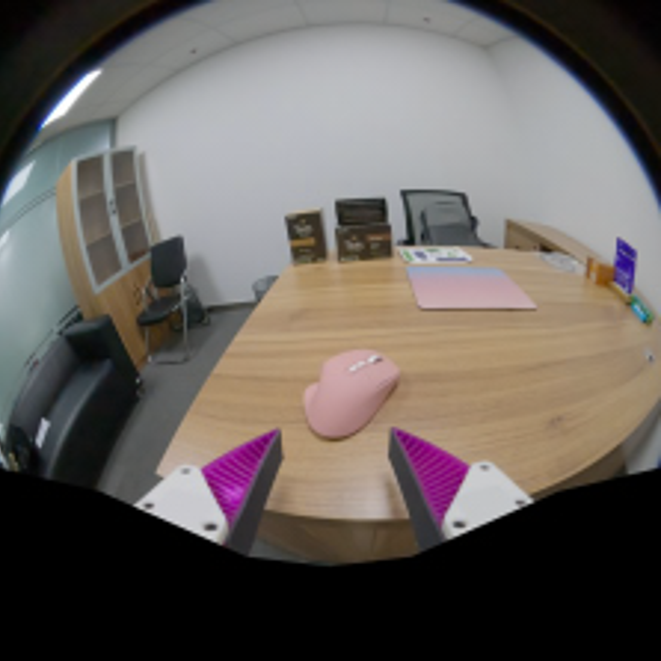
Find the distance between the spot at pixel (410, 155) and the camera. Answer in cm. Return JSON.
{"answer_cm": 144}
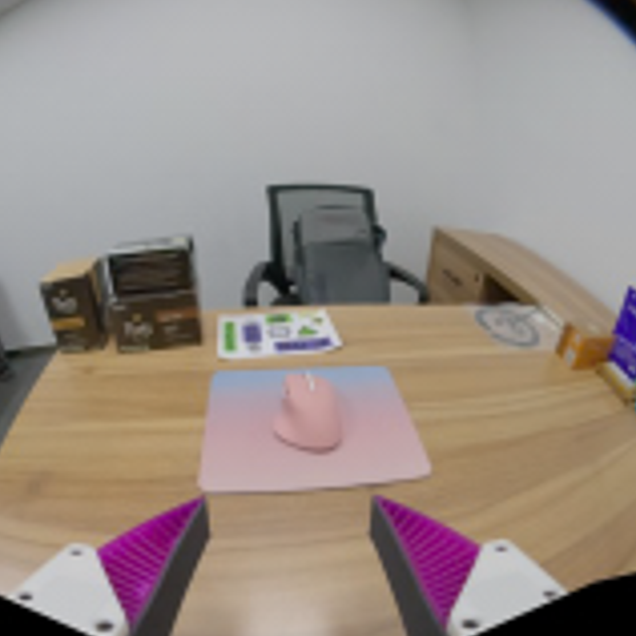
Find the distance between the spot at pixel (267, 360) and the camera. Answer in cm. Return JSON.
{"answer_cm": 54}
